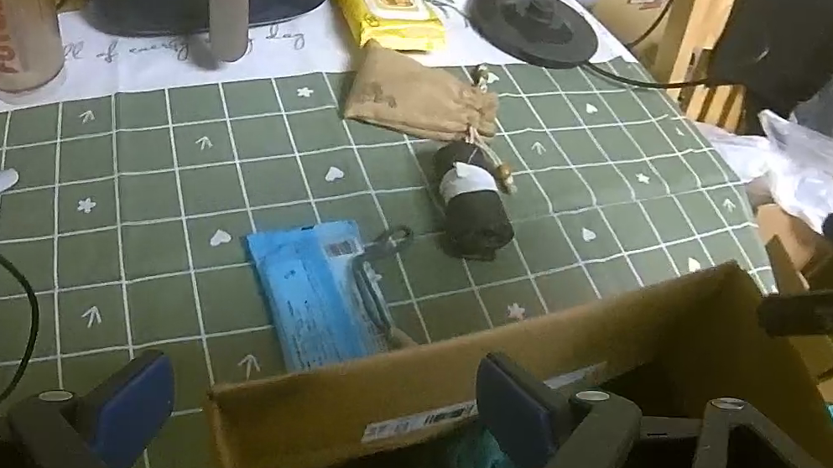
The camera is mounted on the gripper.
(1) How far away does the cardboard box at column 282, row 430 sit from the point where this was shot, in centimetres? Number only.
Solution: 22.7
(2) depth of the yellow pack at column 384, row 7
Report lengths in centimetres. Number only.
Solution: 58.6
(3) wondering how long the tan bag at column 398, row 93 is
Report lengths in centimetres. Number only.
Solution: 12.8
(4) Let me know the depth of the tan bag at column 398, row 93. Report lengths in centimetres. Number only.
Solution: 52.3
